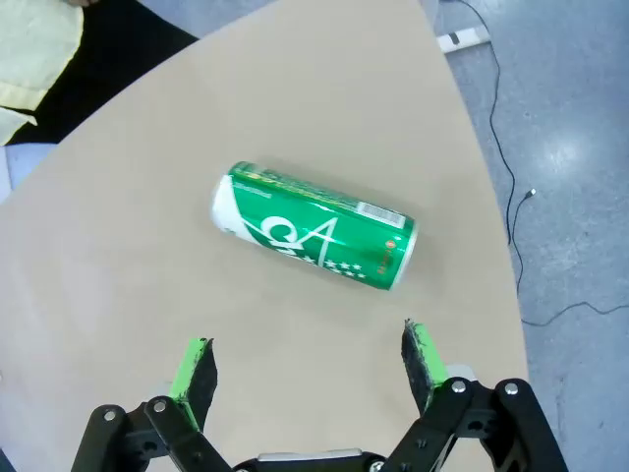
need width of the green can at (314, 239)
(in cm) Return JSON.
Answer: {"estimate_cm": 4.7}
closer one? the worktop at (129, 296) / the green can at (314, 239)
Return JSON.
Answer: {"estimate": "green can"}
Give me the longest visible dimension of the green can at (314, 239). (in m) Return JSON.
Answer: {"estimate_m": 0.130}
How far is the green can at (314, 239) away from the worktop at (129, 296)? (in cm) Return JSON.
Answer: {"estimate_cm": 22.9}
